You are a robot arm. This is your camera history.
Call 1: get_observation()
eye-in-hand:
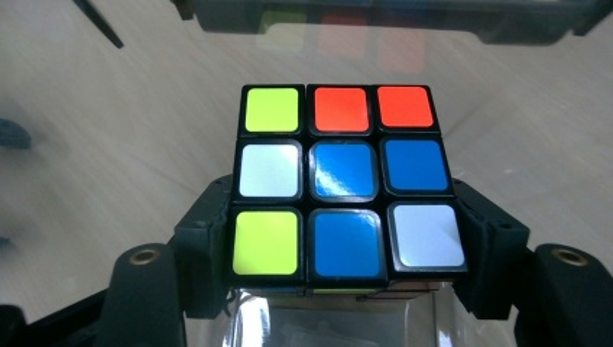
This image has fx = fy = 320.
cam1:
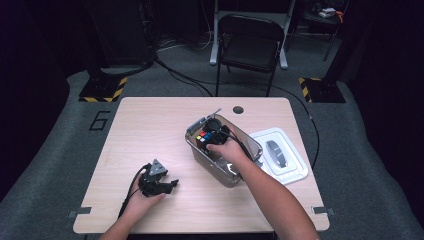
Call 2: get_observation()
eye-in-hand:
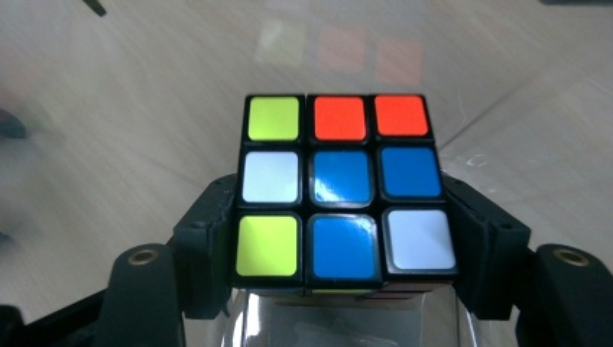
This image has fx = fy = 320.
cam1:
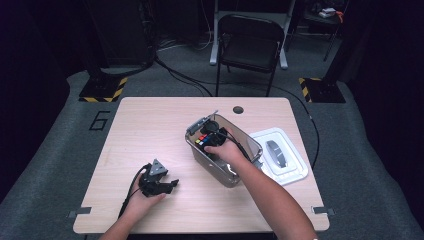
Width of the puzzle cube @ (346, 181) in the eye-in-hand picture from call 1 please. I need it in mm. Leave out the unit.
56
